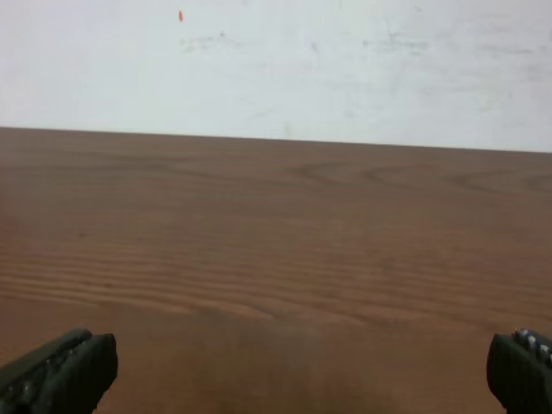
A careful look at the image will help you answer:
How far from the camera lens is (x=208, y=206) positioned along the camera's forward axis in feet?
1.512

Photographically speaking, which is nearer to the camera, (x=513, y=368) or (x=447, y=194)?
(x=513, y=368)

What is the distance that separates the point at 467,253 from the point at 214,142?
0.381 m

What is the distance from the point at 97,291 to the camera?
1.140ft

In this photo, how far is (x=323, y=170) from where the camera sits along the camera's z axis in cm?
53.3

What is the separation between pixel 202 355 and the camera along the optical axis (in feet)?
0.951

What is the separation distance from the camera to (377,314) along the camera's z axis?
318mm

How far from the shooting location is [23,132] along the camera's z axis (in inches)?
25.49

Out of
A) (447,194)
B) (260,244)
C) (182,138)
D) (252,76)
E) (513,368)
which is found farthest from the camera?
(182,138)

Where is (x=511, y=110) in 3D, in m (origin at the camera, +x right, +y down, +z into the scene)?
(0.331, -0.136, 0.558)

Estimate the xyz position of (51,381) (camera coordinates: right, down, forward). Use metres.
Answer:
(-0.042, 0.033, 0.081)

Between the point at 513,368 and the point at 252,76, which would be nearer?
the point at 513,368

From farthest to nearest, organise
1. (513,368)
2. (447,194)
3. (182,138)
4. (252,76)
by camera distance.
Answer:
1. (182,138)
2. (252,76)
3. (447,194)
4. (513,368)

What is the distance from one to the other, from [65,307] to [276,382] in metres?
0.179

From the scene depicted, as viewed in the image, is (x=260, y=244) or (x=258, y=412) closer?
(x=258, y=412)

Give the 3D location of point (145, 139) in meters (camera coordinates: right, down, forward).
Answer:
(-0.191, -0.098, 0.622)

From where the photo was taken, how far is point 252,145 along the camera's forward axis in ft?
1.978

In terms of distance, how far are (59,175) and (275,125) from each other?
290 millimetres

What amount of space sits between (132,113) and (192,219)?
0.900ft

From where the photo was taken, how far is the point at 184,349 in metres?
0.296

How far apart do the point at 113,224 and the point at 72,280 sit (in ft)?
0.284

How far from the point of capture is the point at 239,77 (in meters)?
0.582

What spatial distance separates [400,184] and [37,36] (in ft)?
1.735
